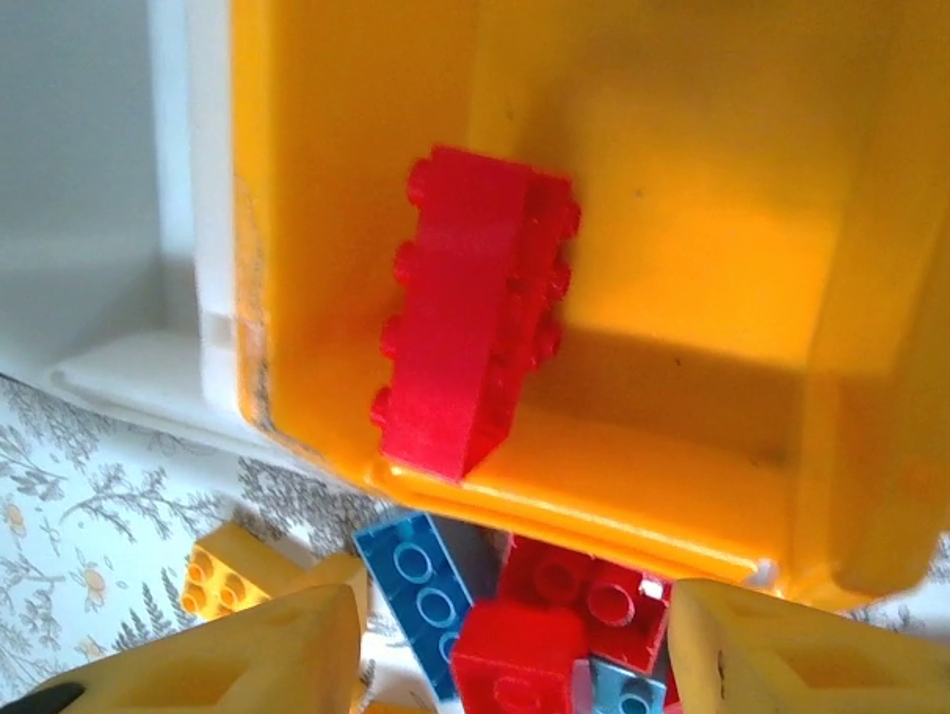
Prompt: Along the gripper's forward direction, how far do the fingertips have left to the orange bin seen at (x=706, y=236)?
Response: Around 0.086 meters forward.

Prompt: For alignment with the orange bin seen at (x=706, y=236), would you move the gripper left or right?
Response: Right, no doubt.

